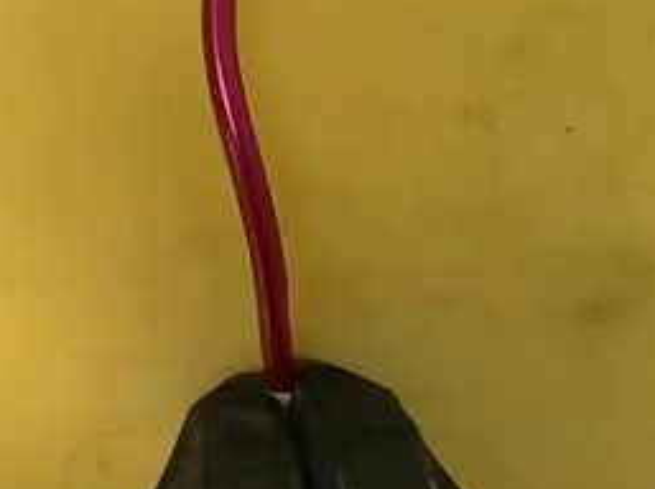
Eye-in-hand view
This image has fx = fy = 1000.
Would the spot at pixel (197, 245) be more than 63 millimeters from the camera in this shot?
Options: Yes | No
Yes
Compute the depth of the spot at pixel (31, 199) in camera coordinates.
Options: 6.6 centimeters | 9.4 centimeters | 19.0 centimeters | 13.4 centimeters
9.4 centimeters
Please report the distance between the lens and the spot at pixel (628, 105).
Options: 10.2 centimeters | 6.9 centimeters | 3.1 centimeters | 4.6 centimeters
10.2 centimeters
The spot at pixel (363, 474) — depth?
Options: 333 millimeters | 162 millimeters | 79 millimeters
79 millimeters
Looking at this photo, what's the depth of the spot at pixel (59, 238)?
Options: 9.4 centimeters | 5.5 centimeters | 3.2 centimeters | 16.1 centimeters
9.4 centimeters
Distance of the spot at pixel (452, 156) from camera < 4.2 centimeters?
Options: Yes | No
No
